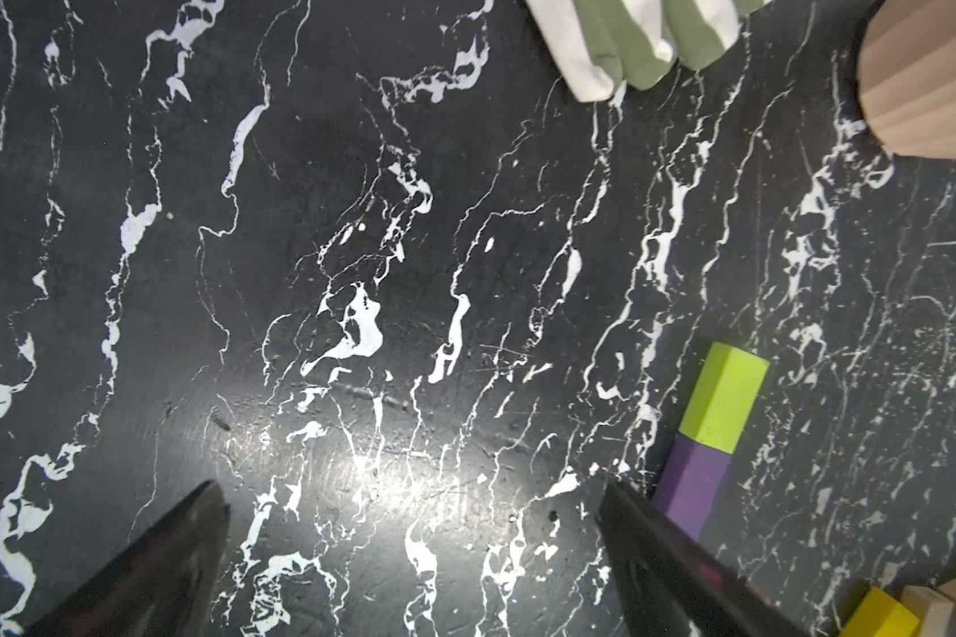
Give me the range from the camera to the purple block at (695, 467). 0.240 metres.
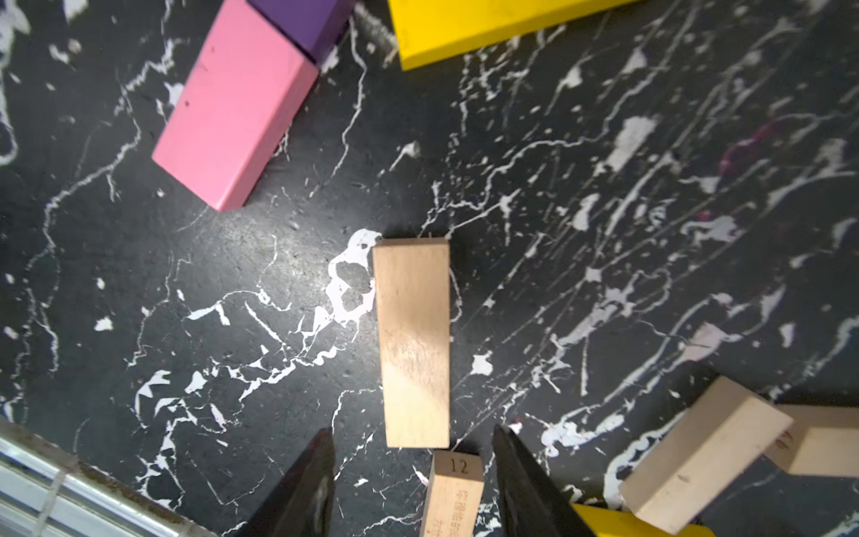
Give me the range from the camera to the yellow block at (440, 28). 0.093 metres.
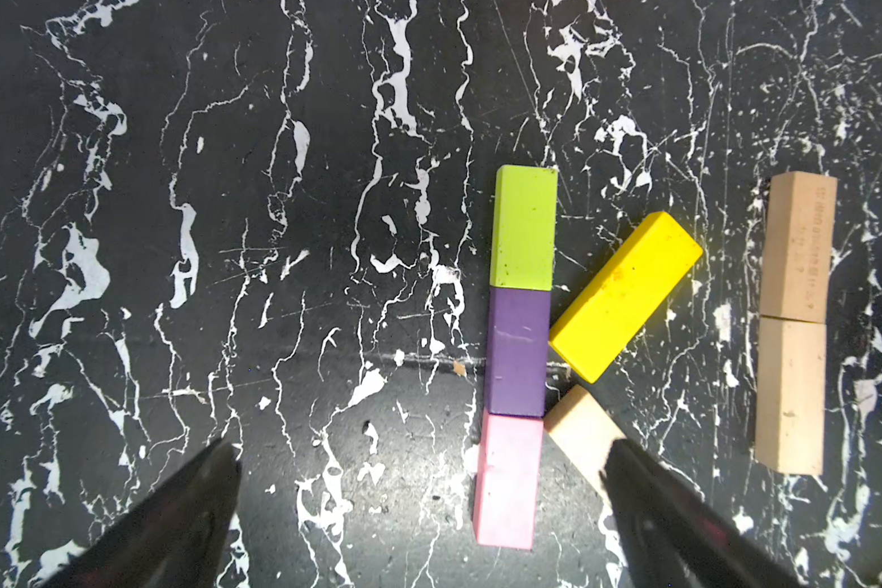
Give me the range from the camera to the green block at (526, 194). 0.198 metres.
